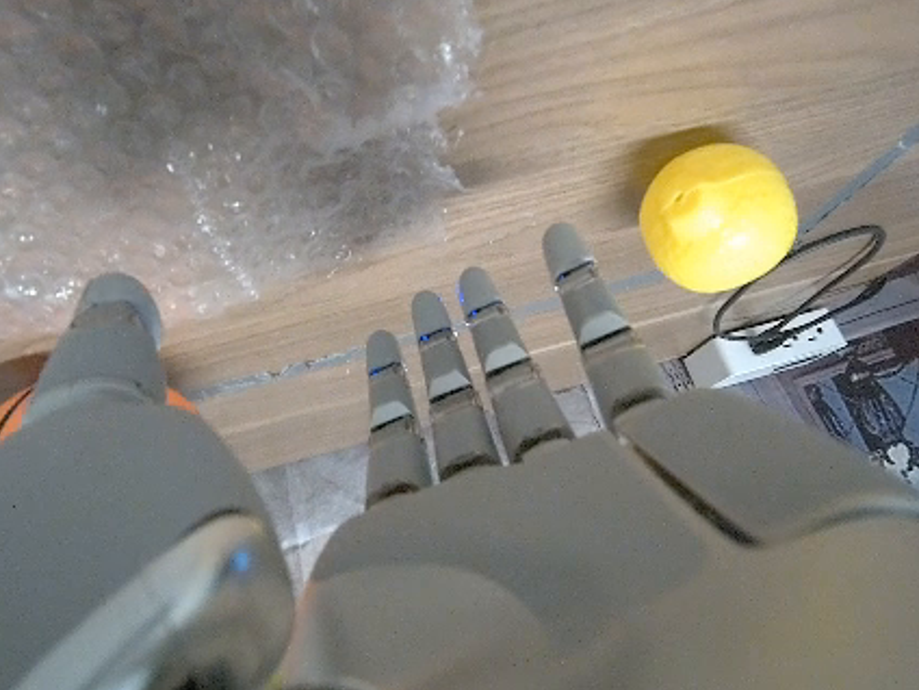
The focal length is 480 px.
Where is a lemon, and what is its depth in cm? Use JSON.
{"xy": [718, 215], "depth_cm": 20.0}
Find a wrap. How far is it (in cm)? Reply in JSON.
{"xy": [53, 122], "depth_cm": 13.7}
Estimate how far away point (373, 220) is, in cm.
21.0
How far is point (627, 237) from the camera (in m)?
0.286
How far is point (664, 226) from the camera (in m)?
0.212
